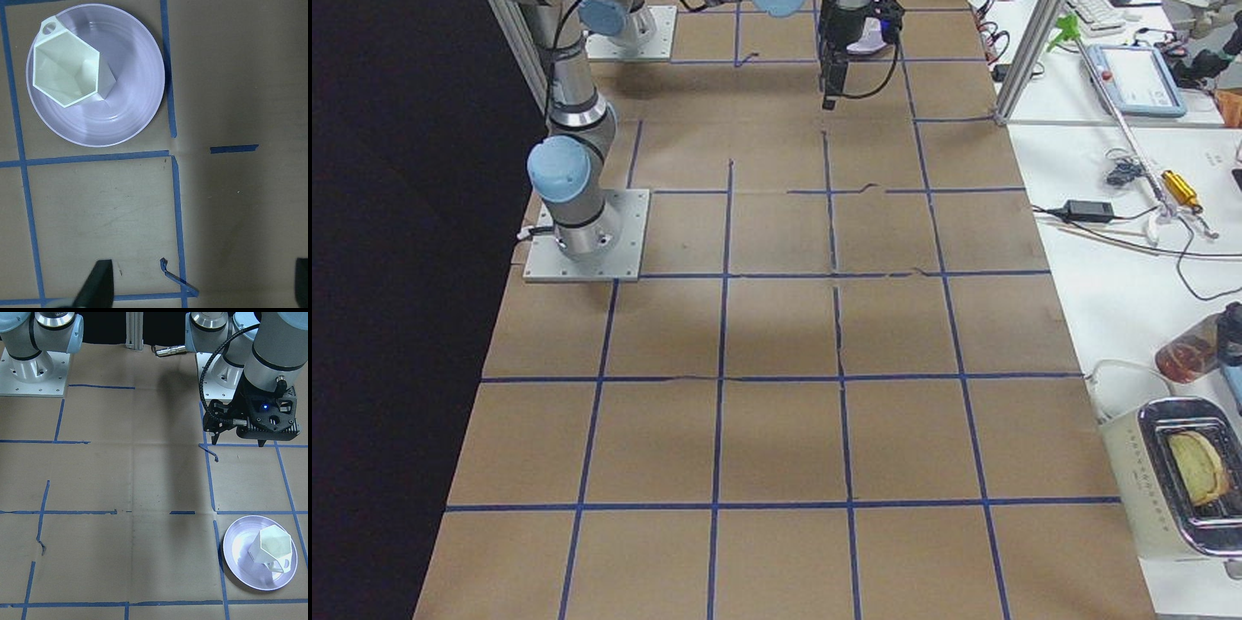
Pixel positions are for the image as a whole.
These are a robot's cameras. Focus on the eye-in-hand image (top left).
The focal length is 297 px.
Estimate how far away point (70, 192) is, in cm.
47.6
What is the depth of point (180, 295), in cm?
49.6
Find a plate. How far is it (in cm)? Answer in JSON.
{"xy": [117, 115], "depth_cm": 45.1}
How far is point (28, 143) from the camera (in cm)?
46.6
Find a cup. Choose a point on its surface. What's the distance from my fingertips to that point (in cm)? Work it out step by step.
Where the fingertips would meet: pixel (205, 261), depth ≈ 16.0 cm
Cup: pixel (65, 67), depth ≈ 41.3 cm
Ahead = object depth - fingertip depth = 41.3 - 16.0 = 25.3 cm
Right of the fingertips ≈ -17.6 cm
Down from the fingertips ≈ -17.8 cm
Total distance = √(ahead² + right² + down²) = √(25.3² + (-17.6)² + (-17.8)²) = 35.6 cm
